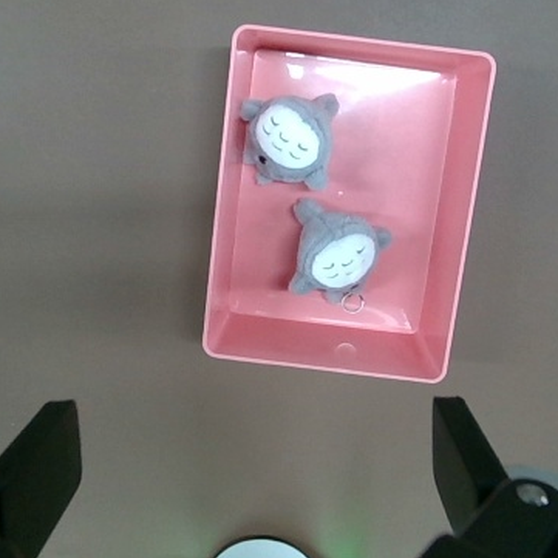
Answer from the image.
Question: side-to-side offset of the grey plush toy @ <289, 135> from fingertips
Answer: 0.9 cm right

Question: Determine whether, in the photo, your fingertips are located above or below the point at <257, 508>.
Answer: above

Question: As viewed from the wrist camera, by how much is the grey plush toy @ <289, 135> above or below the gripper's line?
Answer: 6.5 cm up

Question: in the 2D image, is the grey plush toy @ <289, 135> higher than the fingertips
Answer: yes

